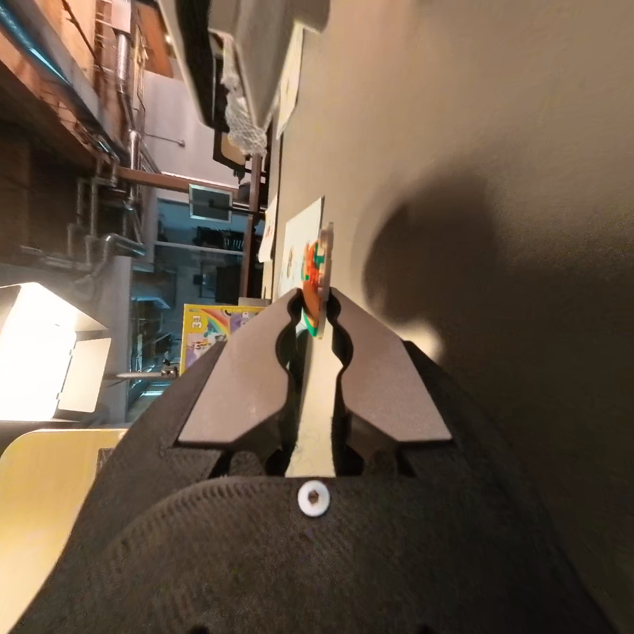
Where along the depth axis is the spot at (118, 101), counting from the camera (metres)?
Approximately 4.661 metres.

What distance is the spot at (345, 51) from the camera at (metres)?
0.217 metres, roughly.

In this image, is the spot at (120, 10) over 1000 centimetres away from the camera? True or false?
false

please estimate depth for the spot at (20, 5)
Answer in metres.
That's 2.209 metres.

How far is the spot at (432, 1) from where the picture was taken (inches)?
Maybe 4.7 inches.

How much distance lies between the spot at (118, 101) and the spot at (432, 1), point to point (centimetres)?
Looks like 680.6 centimetres.

